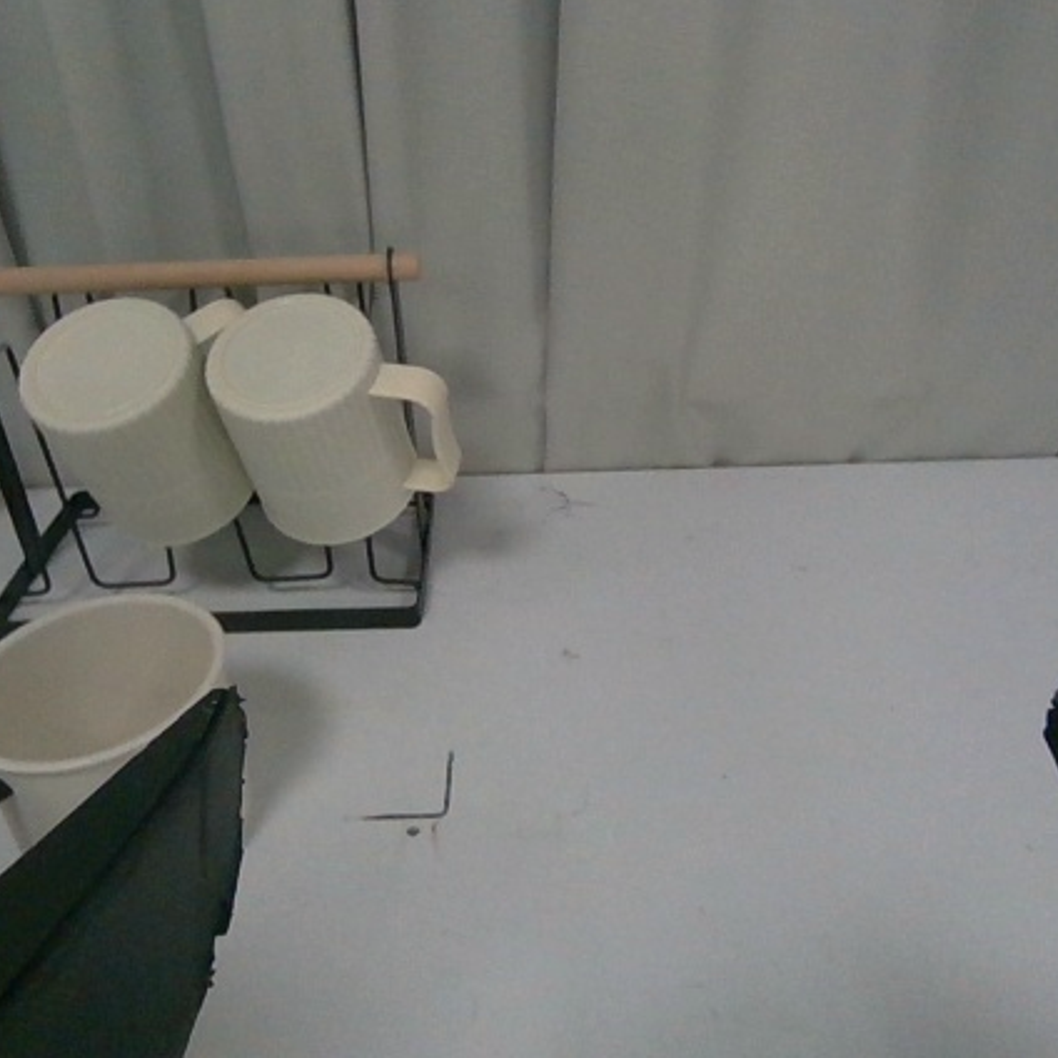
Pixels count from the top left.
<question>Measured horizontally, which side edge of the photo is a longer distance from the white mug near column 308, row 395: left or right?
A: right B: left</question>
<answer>A</answer>
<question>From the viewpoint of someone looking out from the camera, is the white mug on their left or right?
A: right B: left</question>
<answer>B</answer>
